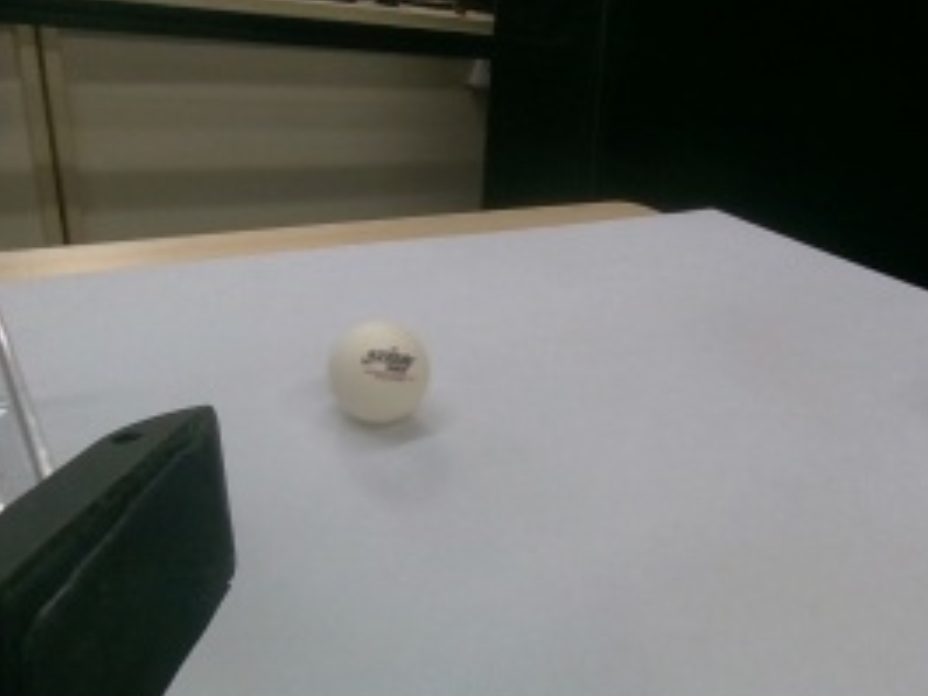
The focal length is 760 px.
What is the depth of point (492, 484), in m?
0.280
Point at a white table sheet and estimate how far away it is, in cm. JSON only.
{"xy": [600, 592], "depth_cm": 23.8}
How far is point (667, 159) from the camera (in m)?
1.259
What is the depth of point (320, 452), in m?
0.282
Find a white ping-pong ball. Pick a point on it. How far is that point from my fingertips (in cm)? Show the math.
Where the fingertips would meet: pixel (580, 435), depth: about 11.4 cm
White ping-pong ball: pixel (376, 358), depth: about 28.2 cm
Ahead = object depth - fingertip depth = 28.2 - 11.4 = 16.8 cm
Right of the fingertips: about -6.1 cm
Down from the fingertips: about -1.7 cm
Distance = sqrt(ahead^2 + right^2 + down^2) = sqrt(16.8^2 + (-6.1)^2 + (-1.7)^2) = 18.0 cm
